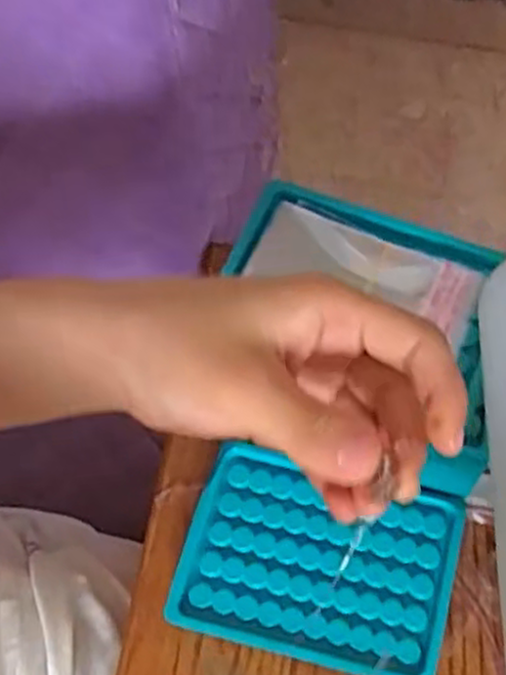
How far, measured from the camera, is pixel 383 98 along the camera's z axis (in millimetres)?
1215

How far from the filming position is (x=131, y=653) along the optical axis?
368mm

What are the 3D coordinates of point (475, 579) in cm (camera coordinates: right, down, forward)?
(11.5, 12.5, 36.6)

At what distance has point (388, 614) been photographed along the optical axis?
1.151 feet

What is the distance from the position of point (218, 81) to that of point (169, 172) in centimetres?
5.4

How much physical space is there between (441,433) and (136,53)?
0.787 feet

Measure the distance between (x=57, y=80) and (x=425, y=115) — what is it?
93.4 centimetres

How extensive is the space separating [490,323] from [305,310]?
0.385 feet

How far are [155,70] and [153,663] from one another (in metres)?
0.283

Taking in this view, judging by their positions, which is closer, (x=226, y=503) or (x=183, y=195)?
(x=226, y=503)

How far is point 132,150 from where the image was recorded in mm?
405

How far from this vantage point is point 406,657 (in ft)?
1.111

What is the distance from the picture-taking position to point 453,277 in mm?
345

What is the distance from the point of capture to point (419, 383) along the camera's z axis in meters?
0.220

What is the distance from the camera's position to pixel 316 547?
0.370m

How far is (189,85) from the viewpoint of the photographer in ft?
1.269

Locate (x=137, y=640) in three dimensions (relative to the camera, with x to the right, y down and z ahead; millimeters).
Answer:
(-56, 152, 369)

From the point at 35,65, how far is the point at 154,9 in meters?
0.065

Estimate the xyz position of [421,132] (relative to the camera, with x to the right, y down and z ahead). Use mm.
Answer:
(273, -320, 1206)
